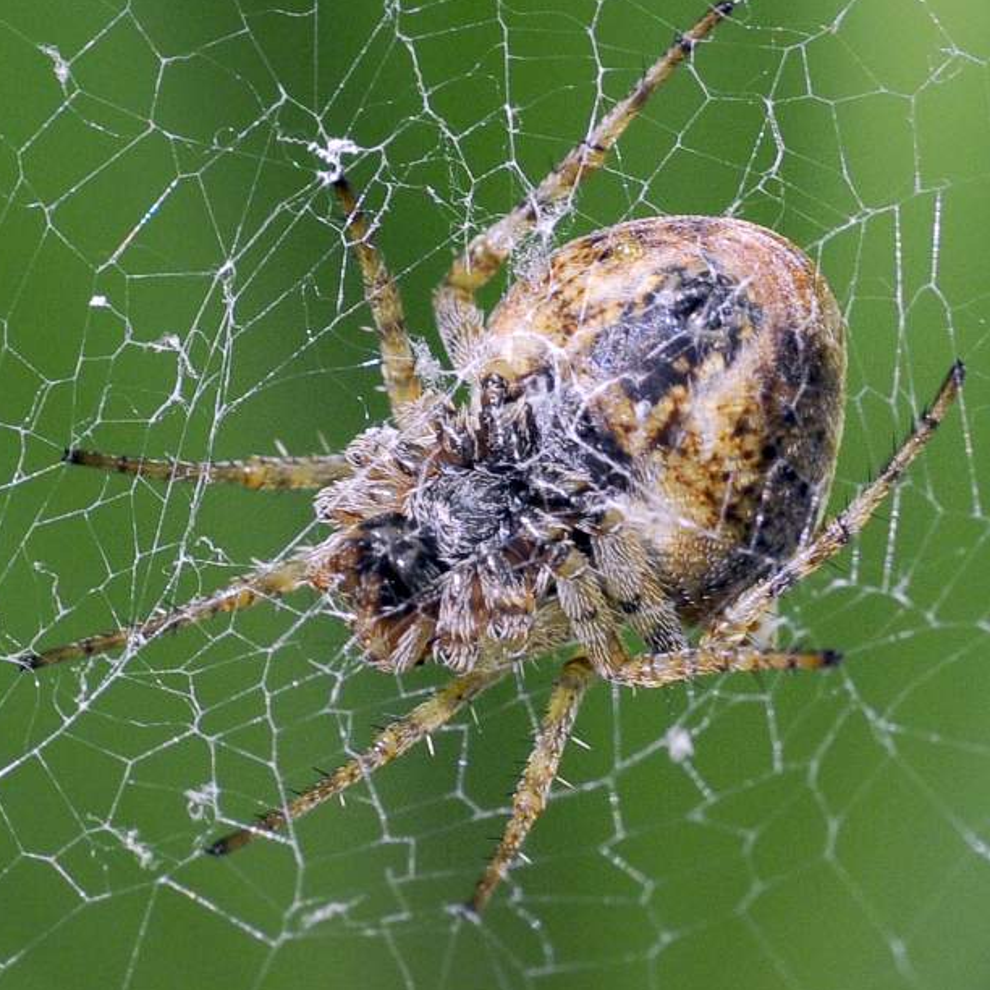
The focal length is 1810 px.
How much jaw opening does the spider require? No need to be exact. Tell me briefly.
Something like 14 mm.
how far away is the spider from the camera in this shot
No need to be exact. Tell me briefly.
About 30 mm.
